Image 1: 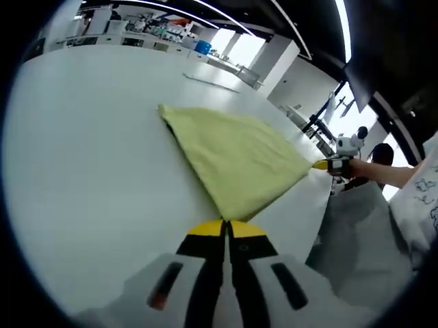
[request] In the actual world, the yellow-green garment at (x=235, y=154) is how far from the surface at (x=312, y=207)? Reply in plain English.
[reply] The Euclidean distance from the yellow-green garment at (x=235, y=154) to the surface at (x=312, y=207) measures 20.4cm.
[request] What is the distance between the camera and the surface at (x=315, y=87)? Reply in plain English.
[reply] Along the camera's viewing axis, the surface at (x=315, y=87) is 388.0cm out.
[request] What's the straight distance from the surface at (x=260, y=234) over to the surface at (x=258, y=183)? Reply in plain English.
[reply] The actual distance between the surface at (x=260, y=234) and the surface at (x=258, y=183) is close to 11.1cm.
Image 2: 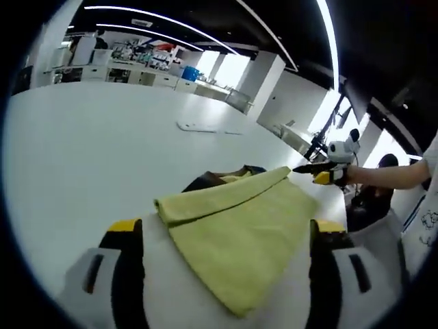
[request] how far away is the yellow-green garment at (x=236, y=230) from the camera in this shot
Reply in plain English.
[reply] The distance between the lens and the yellow-green garment at (x=236, y=230) is 19.2cm.
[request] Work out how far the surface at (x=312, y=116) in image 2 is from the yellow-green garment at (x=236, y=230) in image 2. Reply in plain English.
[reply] Measured point to point, the surface at (x=312, y=116) in image 2 and the yellow-green garment at (x=236, y=230) in image 2 are 525.2cm apart.
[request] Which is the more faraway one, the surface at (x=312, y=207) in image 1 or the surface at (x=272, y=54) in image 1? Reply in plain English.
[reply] Given the surface at (x=312, y=207) in image 1 and the surface at (x=272, y=54) in image 1, the farther one from the lens is the surface at (x=272, y=54) in image 1.
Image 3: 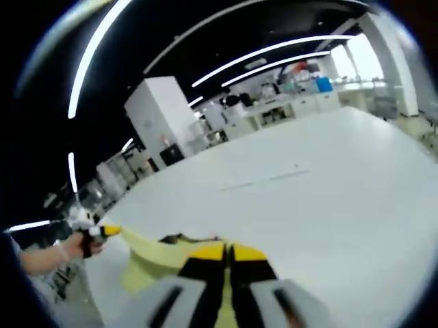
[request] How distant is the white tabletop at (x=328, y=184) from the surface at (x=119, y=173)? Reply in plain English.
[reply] Going straight from the surface at (x=119, y=173) to the white tabletop at (x=328, y=184) covers 650.3cm.
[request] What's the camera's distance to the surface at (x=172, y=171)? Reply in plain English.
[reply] The camera sees the surface at (x=172, y=171) at a depth of 112.9cm.
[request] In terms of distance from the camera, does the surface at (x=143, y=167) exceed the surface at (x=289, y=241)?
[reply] Yes.
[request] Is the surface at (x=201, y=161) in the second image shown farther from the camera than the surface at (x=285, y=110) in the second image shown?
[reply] No.
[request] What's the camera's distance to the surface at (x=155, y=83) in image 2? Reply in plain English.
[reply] Relative to the camera, the surface at (x=155, y=83) in image 2 sits at a depth of 182.2cm.
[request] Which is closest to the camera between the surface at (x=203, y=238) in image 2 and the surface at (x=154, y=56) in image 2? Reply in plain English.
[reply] Between the surface at (x=203, y=238) in image 2 and the surface at (x=154, y=56) in image 2, the one closer to the camera is the surface at (x=203, y=238) in image 2.
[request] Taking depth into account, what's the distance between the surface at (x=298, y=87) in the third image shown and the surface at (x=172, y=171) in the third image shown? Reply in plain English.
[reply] From the surface at (x=298, y=87) in the third image shown to the surface at (x=172, y=171) in the third image shown it is 578.9cm.
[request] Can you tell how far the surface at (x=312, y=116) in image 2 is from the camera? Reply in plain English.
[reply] In camera coordinates, the surface at (x=312, y=116) in image 2 has a depth of 416.9cm.
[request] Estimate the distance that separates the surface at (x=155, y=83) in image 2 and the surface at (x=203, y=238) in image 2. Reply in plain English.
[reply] The distance of the surface at (x=155, y=83) in image 2 from the surface at (x=203, y=238) in image 2 is about 235.0cm.
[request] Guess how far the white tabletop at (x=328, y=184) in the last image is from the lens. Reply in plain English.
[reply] The estimated depth of the white tabletop at (x=328, y=184) in the last image from the camera is 24.8cm.
